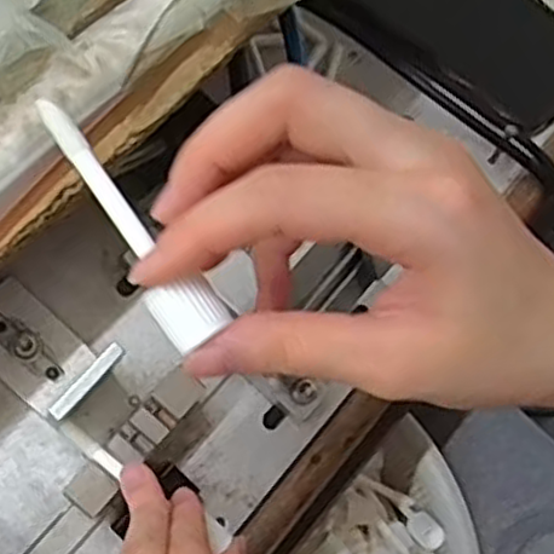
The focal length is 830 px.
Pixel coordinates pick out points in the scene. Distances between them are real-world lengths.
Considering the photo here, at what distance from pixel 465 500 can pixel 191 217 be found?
41.4cm

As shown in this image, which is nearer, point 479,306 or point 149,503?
point 479,306

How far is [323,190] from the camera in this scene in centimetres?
20.8

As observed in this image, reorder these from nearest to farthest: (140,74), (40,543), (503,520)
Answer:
(140,74)
(40,543)
(503,520)

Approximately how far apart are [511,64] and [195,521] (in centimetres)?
32.8

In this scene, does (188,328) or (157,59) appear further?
(157,59)

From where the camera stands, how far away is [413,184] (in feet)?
0.686

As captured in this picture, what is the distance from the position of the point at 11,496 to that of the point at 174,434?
0.074 meters

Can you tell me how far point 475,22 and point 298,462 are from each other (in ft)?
0.929

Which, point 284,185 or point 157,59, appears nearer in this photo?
point 284,185

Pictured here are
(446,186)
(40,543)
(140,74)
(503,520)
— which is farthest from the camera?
(503,520)

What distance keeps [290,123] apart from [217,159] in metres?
0.022

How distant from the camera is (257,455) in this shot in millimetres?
376

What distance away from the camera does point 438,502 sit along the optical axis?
0.565 meters

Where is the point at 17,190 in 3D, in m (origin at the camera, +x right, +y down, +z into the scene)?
(-0.089, -0.030, 0.287)

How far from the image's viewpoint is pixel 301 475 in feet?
1.260

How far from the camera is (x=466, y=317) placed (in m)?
0.217

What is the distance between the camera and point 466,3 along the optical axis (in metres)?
0.510

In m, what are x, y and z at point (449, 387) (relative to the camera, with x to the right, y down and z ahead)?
(0.047, 0.030, 0.227)

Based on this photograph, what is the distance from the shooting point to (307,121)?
0.218m

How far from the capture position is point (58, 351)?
0.356 m

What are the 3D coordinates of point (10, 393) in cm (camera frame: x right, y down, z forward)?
(-11.4, 5.0, 35.0)

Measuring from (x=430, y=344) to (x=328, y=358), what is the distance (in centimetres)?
2.7
